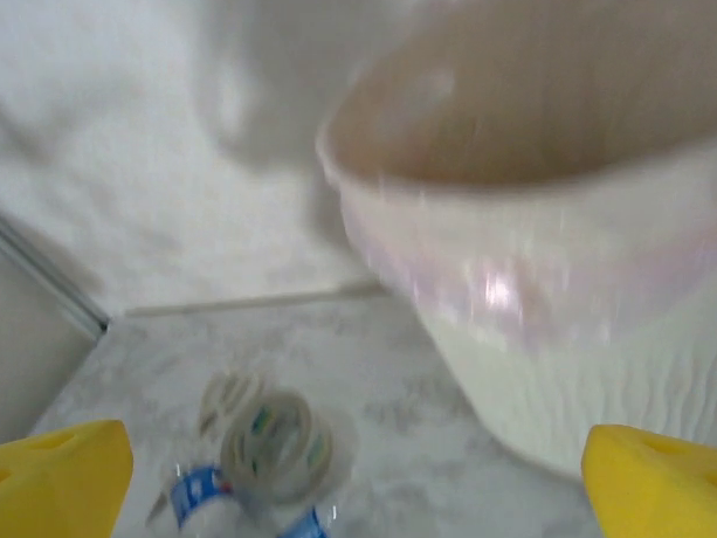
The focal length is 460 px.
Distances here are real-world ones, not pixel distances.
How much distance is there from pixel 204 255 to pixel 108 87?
0.822 ft

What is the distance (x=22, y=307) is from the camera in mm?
768

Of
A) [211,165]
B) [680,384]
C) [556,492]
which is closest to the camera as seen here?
[680,384]

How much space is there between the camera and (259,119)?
46.5 cm

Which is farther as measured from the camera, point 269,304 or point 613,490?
point 269,304

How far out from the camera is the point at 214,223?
60.0 cm

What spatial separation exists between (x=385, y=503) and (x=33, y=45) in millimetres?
567

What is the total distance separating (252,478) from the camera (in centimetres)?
42.4

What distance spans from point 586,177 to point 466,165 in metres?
0.116

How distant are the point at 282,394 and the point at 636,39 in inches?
17.00

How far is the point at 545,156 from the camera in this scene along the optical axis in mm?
400

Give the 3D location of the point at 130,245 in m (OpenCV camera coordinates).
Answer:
(-0.340, -0.036, 0.679)

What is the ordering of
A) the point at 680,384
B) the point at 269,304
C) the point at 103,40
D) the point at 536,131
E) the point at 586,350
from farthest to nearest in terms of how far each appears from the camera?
the point at 269,304 > the point at 103,40 > the point at 536,131 > the point at 680,384 > the point at 586,350

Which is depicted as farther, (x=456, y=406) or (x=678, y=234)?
(x=456, y=406)

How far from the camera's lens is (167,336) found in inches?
28.69

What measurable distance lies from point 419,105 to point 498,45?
3.04 inches

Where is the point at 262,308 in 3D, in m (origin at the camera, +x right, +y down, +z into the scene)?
(-0.143, 0.058, 0.683)

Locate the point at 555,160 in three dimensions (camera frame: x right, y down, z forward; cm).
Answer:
(17.2, -9.5, 40.3)

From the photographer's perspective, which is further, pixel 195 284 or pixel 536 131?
pixel 195 284

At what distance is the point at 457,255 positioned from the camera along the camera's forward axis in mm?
193

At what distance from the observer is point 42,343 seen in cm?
79.1

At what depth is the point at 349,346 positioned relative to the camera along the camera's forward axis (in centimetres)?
55.9

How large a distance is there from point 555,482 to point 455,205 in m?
0.298
